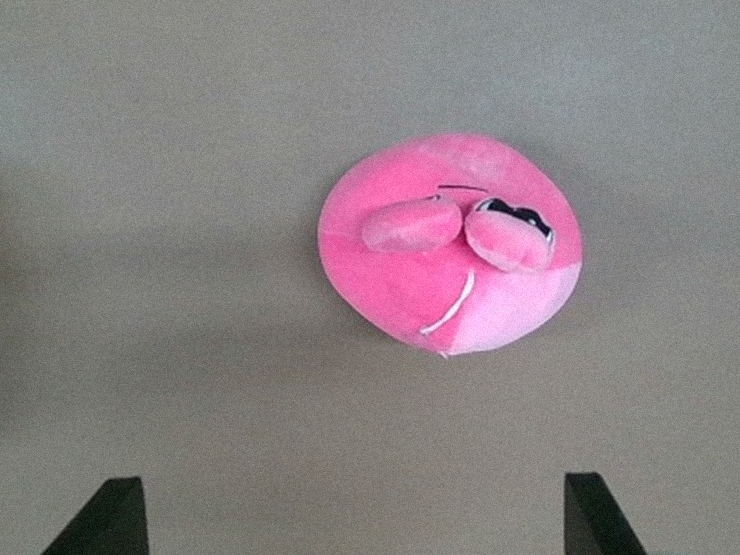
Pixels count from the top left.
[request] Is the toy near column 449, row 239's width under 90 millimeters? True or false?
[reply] false
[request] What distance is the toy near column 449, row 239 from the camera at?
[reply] 422 millimeters
